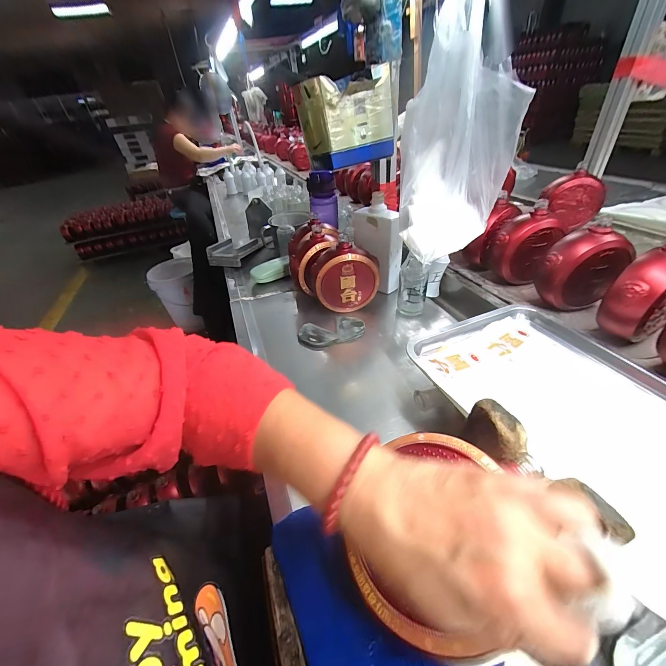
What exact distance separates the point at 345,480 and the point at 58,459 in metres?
0.183

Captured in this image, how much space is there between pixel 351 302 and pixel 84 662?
0.563m

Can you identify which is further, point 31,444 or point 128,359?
point 128,359

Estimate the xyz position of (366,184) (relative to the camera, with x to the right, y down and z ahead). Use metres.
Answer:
(0.118, -0.528, 1.070)

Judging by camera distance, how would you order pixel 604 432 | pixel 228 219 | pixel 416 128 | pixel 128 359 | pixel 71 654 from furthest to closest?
1. pixel 228 219
2. pixel 416 128
3. pixel 604 432
4. pixel 128 359
5. pixel 71 654

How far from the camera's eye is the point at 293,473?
0.196 m

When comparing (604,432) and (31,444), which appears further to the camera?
(604,432)

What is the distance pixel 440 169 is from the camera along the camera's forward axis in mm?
433

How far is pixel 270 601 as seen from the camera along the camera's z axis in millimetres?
242

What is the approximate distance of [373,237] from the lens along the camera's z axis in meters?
0.641

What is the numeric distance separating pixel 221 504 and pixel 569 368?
1.714 ft

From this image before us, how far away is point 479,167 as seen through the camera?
0.445 metres

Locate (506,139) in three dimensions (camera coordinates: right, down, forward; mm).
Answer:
(233, -260, 403)

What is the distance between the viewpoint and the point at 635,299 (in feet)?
1.371

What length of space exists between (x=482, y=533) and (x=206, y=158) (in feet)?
8.899

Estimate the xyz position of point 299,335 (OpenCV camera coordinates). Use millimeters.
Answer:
(-65, 4, 587)

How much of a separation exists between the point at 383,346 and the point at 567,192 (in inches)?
25.86

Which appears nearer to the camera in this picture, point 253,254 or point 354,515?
point 354,515

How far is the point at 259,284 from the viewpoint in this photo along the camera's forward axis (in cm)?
78.5

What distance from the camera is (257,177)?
1.575 meters

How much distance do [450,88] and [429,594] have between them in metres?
0.508

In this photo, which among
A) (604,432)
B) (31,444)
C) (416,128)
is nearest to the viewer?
(31,444)

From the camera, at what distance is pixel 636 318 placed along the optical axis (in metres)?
0.429
